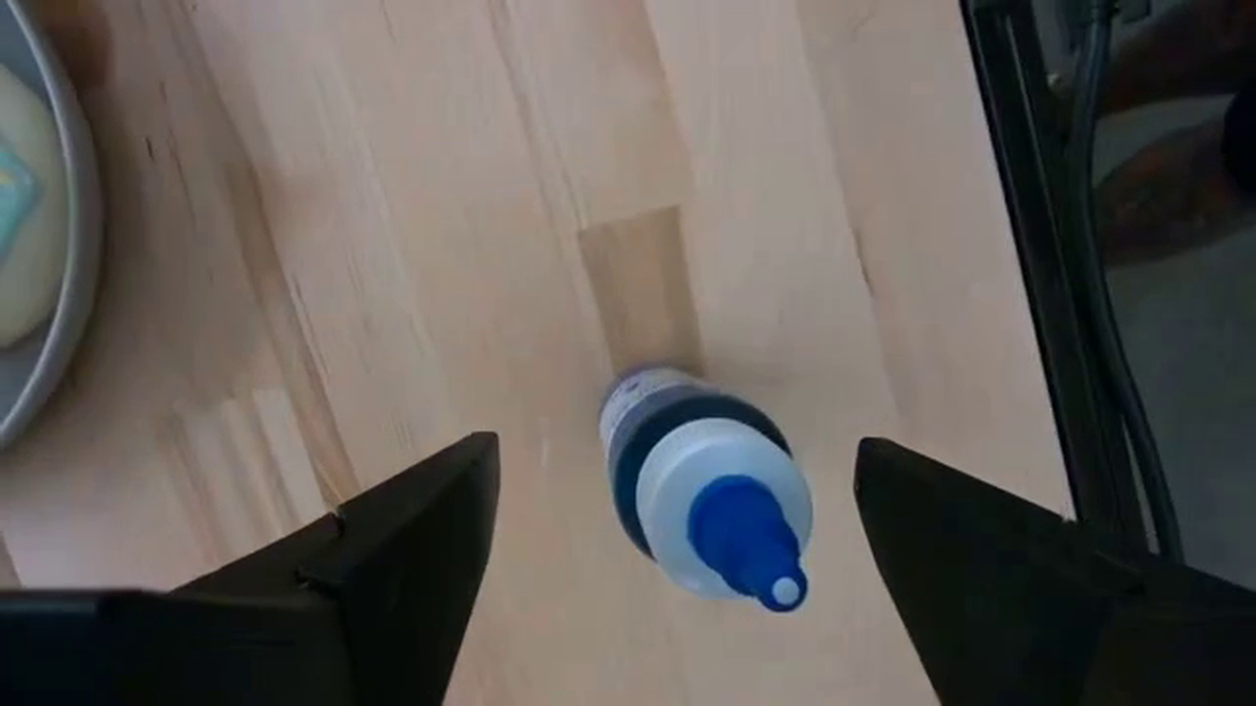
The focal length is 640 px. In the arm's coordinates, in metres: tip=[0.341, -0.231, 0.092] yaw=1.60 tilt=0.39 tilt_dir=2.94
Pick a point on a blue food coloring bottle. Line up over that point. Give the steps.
Blue food coloring bottle: pixel (701, 499)
Spot straight below the gripper: (691, 469)
Offset right in the image: about -0.001 m
Offset up in the image: about -0.003 m
Image right, in the arm's axes = (cos(yaw), sin(yaw)) = (cos(1.60), sin(1.60)) = (-0.029, 1.000)
Image up, in the arm's axes = (-sin(yaw), cos(yaw)) = (-1.000, -0.029)
Move = offset right * image right + offset up * image up = -0.001 * (-0.029, 1.000) + (-0.003) * (-1.000, -0.029) = (0.003, -0.001) m
Target = tip + move = (0.341, -0.231) + (0.003, -0.001) = (0.344, -0.232) m
Length of the move = sqrt(0.003^2 + (-0.001)^2) = 0.003 m
Already lined up (within 0.02 m)? 0.003 < 0.02, so yes
